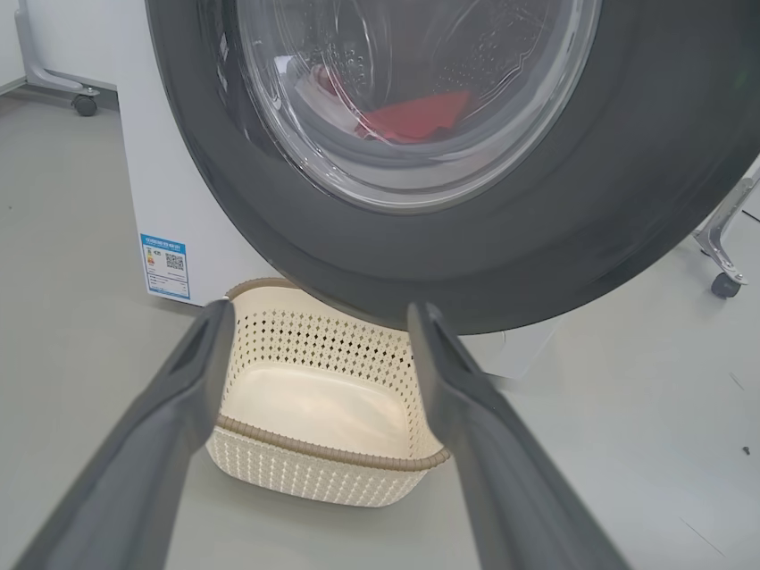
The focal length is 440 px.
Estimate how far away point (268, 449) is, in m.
0.402
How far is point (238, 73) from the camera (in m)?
0.443
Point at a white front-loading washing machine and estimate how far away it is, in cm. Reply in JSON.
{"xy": [159, 179], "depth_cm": 54.2}
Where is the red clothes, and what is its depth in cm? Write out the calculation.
Location: (413, 117)
Opposite edges: (375, 130), (463, 109)
Span in pixels = sqrt((463 - 375)^2 + (130 - 109)^2) = 90 px
True span ≈ 9.9 cm
Distance = focal length * true span / span in pixels = 440 * 9.9 / 90 = 48.4 cm
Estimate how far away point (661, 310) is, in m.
0.925
